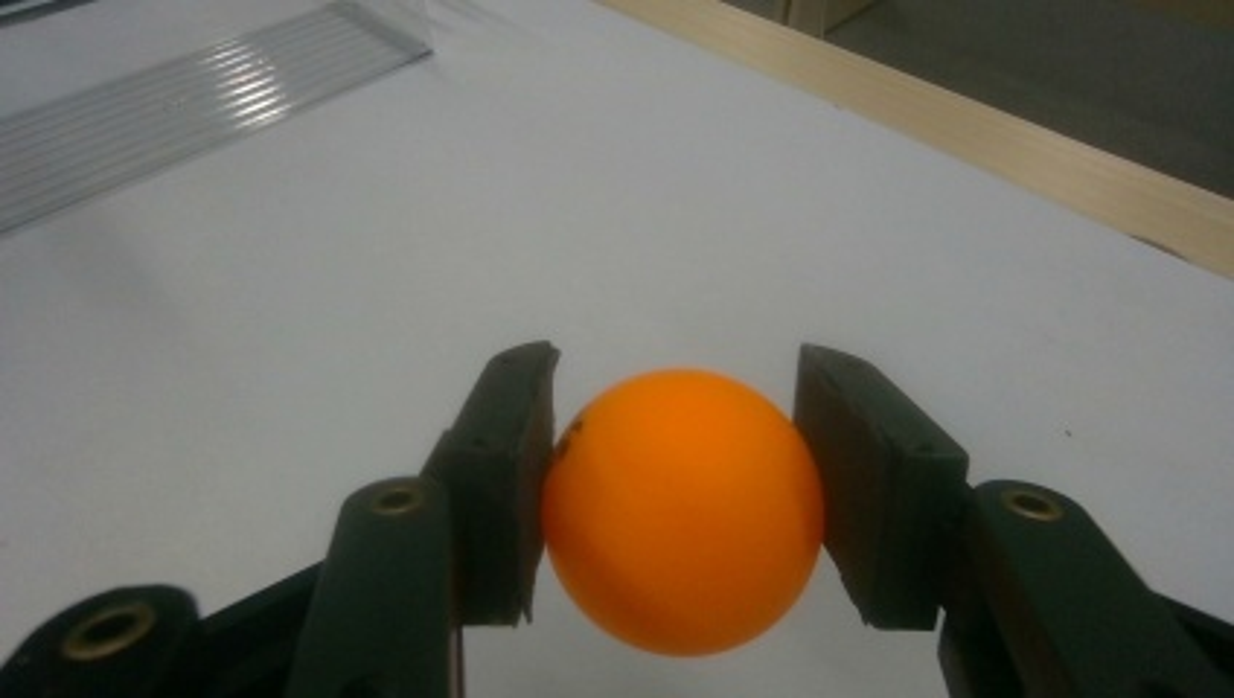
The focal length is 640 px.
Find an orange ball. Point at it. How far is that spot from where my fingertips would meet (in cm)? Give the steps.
Where the fingertips would meet: pixel (665, 385), depth ≈ 11.2 cm
Orange ball: pixel (682, 487), depth ≈ 7.5 cm
Forward = object depth - fingertip depth = 7.5 - 11.2 = -3.7 cm
Right of the fingertips ≈ -0.1 cm
Down from the fingertips ≈ 1.0 cm
Distance = sqrt(forward^2 + right^2 + down^2) = sqrt((-3.7)^2 + (-0.1)^2 + 1.0^2) = 3.8 cm
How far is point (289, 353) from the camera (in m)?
0.219
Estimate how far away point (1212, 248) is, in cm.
27.5
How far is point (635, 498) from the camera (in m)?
0.075
